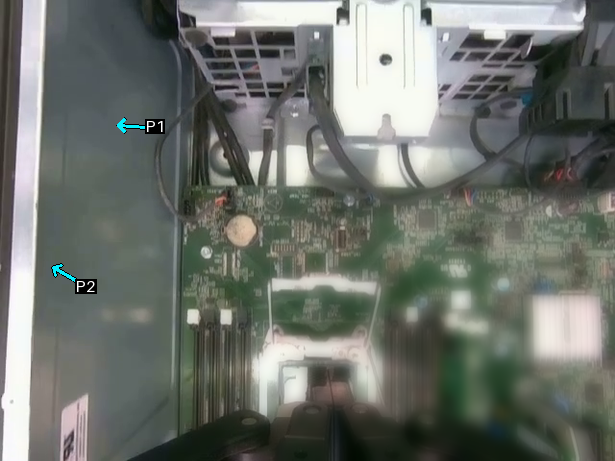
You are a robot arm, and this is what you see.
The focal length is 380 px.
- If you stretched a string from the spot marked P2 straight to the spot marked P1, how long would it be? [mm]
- approximately 71 mm
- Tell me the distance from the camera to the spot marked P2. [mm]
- approximately 122 mm
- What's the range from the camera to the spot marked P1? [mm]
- approximately 164 mm
